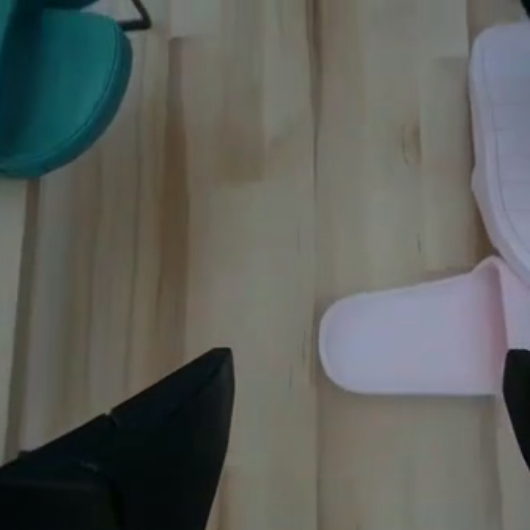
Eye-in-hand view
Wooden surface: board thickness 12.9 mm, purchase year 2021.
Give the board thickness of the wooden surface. The board thickness of the wooden surface is 12.9 mm.
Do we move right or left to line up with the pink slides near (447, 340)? right
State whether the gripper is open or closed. The gripper is open.
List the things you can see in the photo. There are pale pink slides, part of a teal item that looks like footwear, and black gripper fingers over a light wooden surface.
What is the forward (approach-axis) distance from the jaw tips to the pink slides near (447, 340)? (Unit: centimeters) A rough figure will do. 25
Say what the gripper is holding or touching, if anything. The gripper doesn't appear to be holding anything, though its right finger overlaps the edge of a pale pink slide in view.
